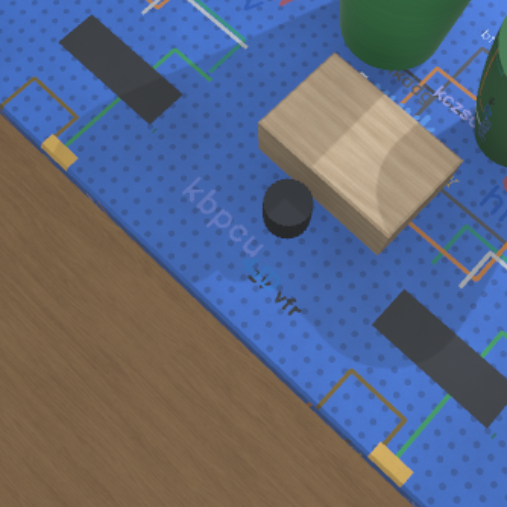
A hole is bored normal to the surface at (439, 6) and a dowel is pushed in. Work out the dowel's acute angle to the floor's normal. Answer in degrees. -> 83
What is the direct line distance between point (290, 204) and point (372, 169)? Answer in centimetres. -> 4.5
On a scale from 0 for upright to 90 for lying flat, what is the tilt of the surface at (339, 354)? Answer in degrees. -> 90
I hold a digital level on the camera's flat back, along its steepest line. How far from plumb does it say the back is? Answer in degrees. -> 74
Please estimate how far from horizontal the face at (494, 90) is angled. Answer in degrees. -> 85
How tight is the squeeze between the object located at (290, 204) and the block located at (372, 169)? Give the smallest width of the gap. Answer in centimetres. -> 0.4
